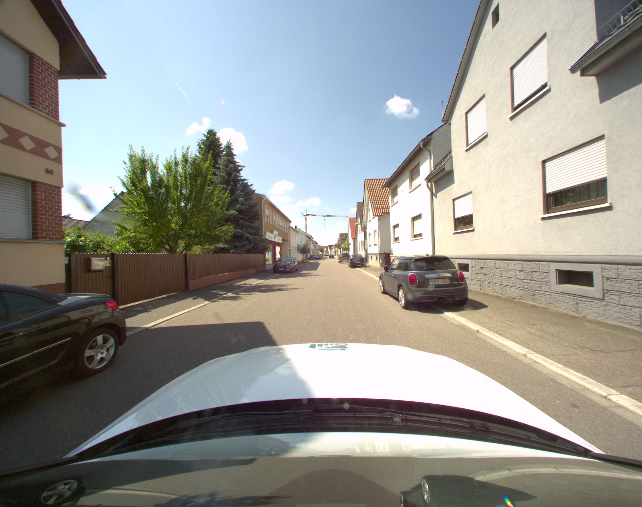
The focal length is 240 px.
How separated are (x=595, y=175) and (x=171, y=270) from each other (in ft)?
42.2

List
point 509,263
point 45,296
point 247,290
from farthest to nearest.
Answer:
point 247,290
point 509,263
point 45,296

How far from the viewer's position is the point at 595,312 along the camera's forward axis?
15.5 ft

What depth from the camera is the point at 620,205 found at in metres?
4.29

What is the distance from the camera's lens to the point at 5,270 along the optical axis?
4.68 metres

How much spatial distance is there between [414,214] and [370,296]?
803cm

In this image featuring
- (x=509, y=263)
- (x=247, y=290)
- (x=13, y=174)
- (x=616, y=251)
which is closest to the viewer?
(x=616, y=251)

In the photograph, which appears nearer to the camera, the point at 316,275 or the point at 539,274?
the point at 539,274

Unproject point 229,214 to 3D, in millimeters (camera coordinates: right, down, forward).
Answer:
(-6785, -2664, 17079)

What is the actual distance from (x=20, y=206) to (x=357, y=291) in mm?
9118

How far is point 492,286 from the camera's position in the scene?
7601mm

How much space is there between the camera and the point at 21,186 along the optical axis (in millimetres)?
5088

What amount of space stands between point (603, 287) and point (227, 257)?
1569 cm

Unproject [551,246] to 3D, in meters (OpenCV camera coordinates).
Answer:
(5.28, -0.12, 5.61)

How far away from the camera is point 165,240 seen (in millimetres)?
10843

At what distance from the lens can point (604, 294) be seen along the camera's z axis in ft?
14.9

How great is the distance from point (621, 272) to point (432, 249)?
732 cm

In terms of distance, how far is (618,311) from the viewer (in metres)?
4.36

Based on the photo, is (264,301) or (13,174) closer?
(13,174)

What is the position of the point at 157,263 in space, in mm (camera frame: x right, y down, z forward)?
(-6343, 434, 9047)

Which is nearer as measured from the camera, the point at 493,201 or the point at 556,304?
the point at 556,304

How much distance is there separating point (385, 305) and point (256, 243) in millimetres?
13950

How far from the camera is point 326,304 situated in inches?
290
